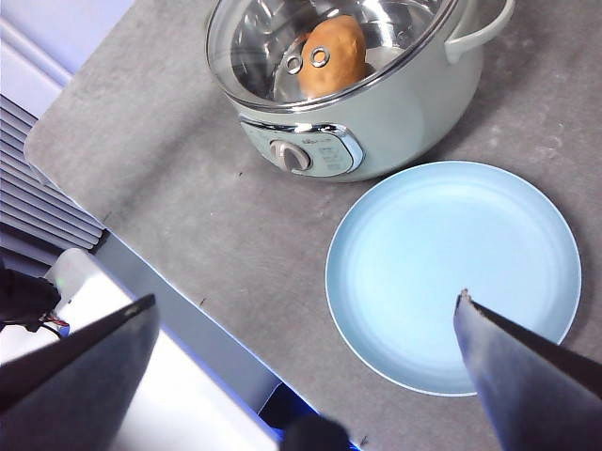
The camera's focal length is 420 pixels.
Aligning the TCP with the steamer requires a shift to the right.
Along the tool axis, the steamer sits beyond the tool tip by 231 mm.
The axial distance from the jaws to the plate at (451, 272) is 210 mm.
In the left-right direction, the plate is displaced from the claw by 124 mm right.
